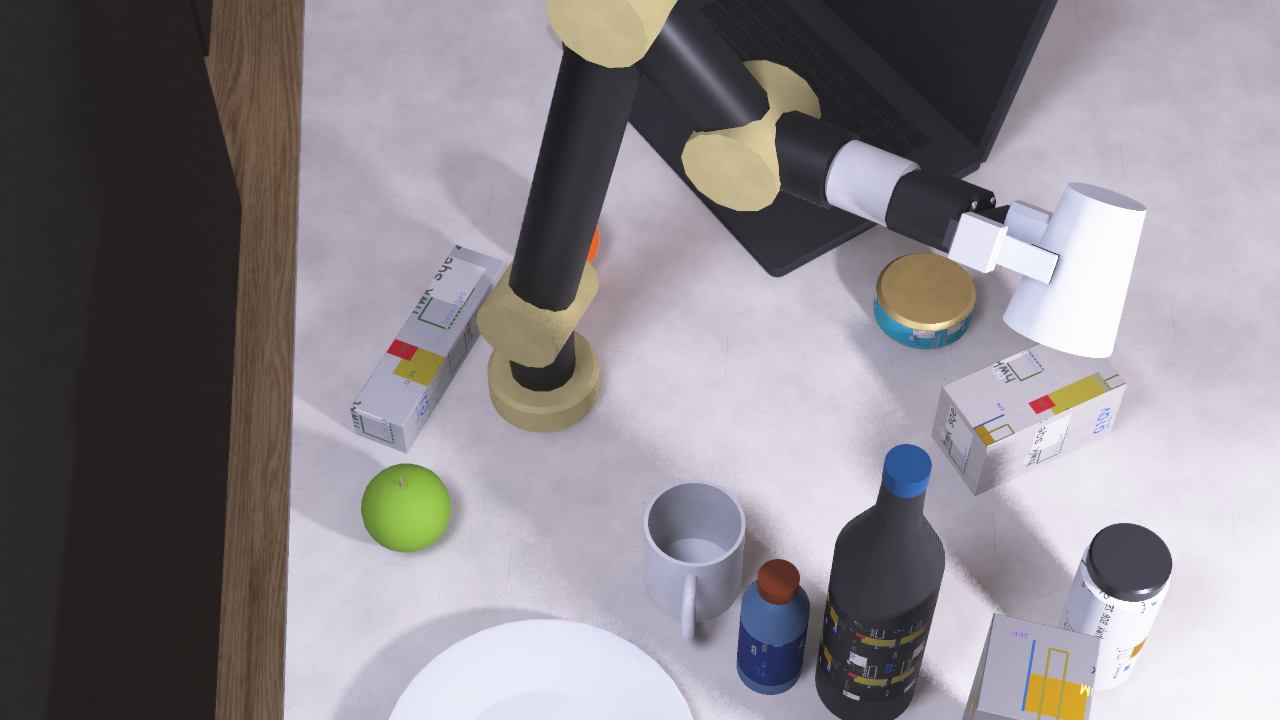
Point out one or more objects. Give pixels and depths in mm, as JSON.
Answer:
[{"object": "bottle", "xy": [773, 629], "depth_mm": 1384}, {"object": "box", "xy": [426, 351], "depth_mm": 1604}]

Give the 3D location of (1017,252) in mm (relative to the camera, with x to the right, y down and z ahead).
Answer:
(234, -67, 1196)

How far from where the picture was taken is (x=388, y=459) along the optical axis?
158.9 cm

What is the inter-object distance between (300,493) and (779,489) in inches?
15.33

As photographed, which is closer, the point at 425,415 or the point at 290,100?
the point at 425,415

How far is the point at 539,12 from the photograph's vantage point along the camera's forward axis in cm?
189.9

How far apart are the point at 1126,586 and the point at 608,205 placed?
2.046 ft

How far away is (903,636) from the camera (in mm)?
1336

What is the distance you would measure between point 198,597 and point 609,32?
1.28 m

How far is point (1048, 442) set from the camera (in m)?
1.55

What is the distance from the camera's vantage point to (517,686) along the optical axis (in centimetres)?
146.0

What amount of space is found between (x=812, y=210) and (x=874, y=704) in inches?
19.64

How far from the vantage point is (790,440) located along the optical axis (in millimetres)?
1599

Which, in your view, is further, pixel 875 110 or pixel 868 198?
pixel 875 110

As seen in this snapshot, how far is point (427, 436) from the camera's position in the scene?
160.2 cm

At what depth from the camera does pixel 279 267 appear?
273.6 centimetres

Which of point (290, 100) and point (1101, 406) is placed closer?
point (1101, 406)

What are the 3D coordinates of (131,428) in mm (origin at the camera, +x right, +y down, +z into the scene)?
(-519, 70, 1972)
